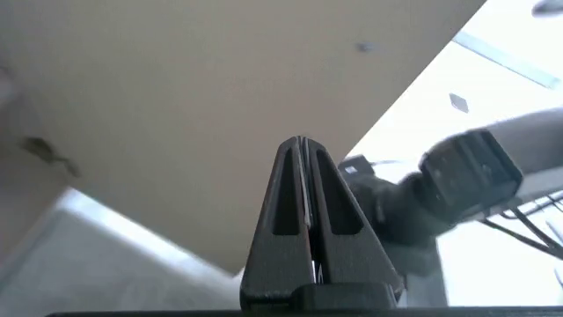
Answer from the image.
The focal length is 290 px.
Relative to the camera, the point at (98, 30) sits at a depth of 32.7 cm.
The image puts the point at (34, 30) at a depth of 35.4 cm.
Between the point at (89, 99) and the point at (72, 46), the distance is 8.1 cm.
Between the point at (72, 46) and the point at (89, 99), the one closer to the camera is the point at (72, 46).
The straight-line distance between the point at (132, 89) and the point at (34, 30) is 13.3 cm.
Measured from the camera, the point at (132, 89) is 37.3 cm away.
The point at (67, 31) appears at a camera distance of 34.1 cm.
